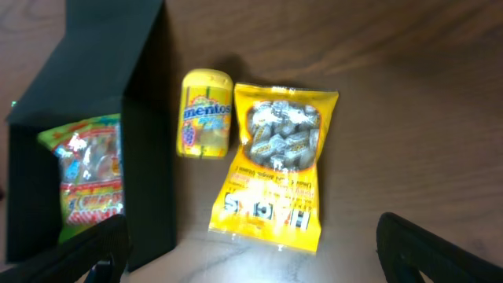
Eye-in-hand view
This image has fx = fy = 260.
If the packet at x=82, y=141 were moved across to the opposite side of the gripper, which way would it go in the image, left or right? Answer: right
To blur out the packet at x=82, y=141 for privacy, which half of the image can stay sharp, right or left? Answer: right
